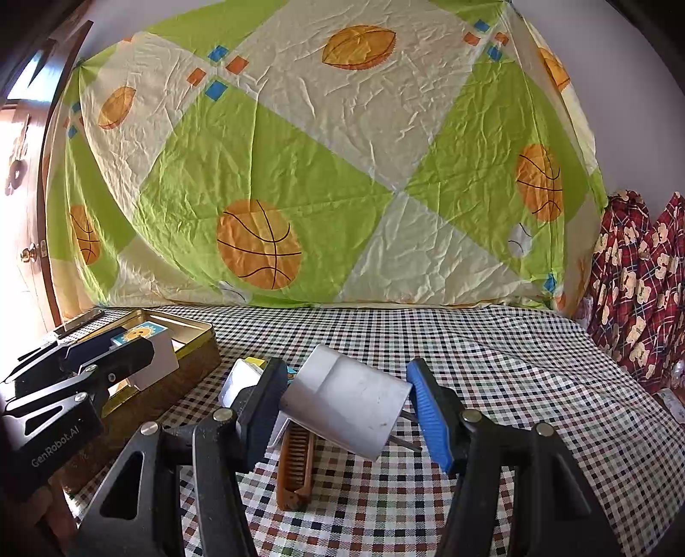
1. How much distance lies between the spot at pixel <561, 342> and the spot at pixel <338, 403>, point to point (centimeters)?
Best guess: 42.2 cm.
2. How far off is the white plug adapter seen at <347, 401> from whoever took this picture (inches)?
3.9 in.
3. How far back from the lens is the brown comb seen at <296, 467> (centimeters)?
Approximately 16.1 cm.
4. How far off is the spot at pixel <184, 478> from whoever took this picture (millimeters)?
Its depth is about 141 mm.
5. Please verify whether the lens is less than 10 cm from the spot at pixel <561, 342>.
no
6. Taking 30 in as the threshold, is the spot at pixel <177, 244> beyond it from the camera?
no
